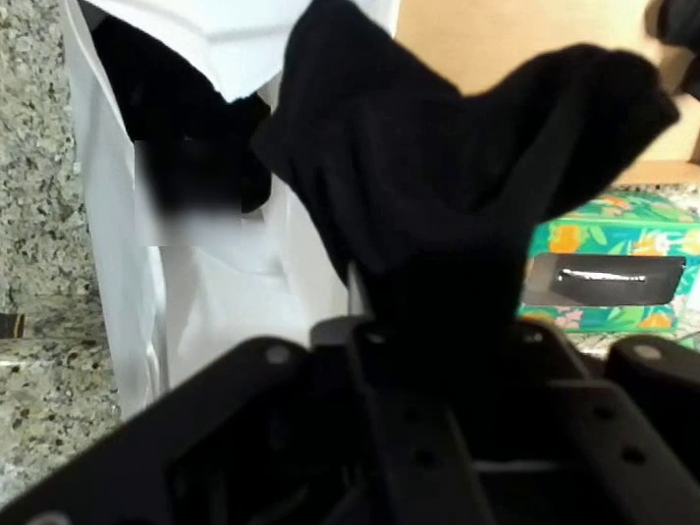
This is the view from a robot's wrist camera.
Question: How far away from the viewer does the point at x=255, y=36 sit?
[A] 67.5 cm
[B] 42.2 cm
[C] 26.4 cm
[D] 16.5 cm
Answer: [C] 26.4 cm

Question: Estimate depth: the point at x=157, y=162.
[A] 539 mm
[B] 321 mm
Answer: [A] 539 mm

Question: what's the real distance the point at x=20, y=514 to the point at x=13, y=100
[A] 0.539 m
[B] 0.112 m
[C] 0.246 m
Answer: [A] 0.539 m

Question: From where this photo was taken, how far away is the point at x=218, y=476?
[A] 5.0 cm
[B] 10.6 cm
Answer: [B] 10.6 cm

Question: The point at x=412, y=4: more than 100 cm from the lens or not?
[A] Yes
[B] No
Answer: [B] No

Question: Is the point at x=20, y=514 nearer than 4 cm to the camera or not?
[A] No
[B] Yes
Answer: [A] No

